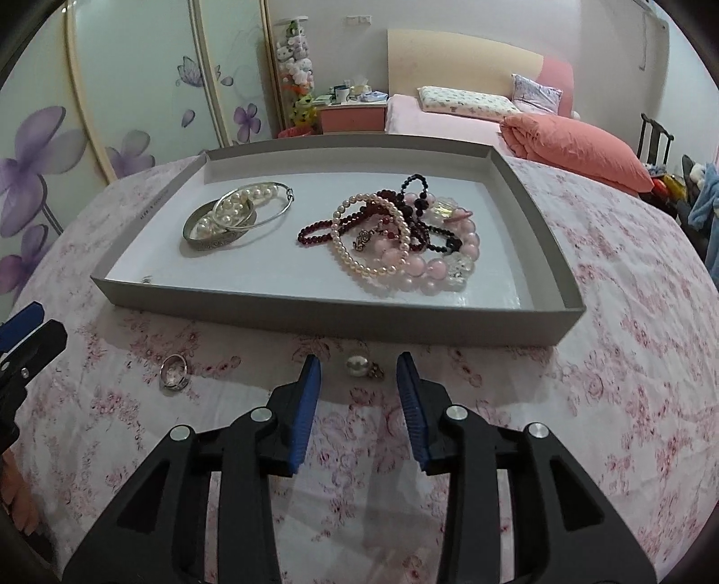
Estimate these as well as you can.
What's the straight distance from the point at (184, 361) over to the point at (419, 117) (cm)? Round it. Just the number.
Answer:
160
how much deeper in the frame is the point at (419, 117) than the point at (489, 209)
[cm] Round it. Just the number.
Answer:
108
How far away from the viewer does the point at (284, 400) sit (cm)? Round it. Just the number.
Answer:
8
Okay, how far behind the point at (184, 361) does the point at (312, 149) sit (cm)? Round it. Just the number.
Answer:
13
distance from camera to the point at (196, 277) (cm)? Round it. Just the number.
Answer:
18
Would you say the point at (481, 152) sits under 53 centimeters away from the camera? Write 1 for yes and 0 for no.
Answer:
1
